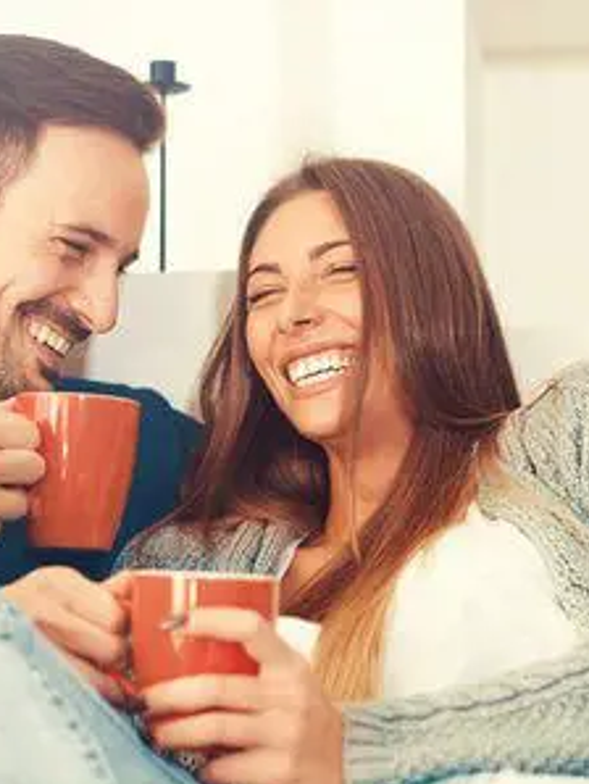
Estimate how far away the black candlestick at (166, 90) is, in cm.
213.1
